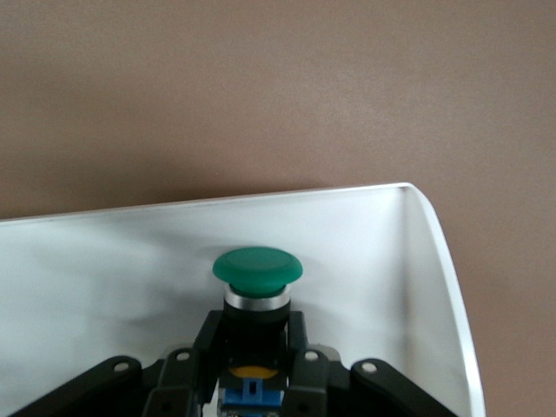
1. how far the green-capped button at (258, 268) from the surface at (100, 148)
~15.7 centimetres
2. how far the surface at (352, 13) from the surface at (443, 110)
~8.9 centimetres
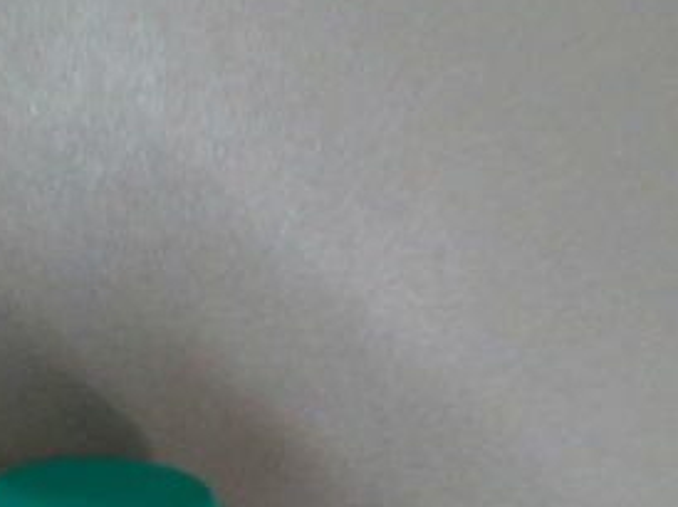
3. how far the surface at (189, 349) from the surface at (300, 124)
~4.4 centimetres
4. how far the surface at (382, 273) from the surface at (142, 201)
~4.5 centimetres
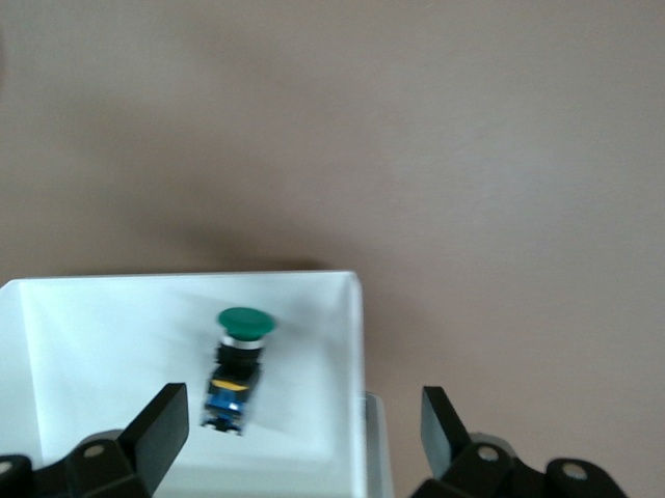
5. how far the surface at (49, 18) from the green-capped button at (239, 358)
~34.3 centimetres
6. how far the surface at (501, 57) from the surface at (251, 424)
~35.6 centimetres
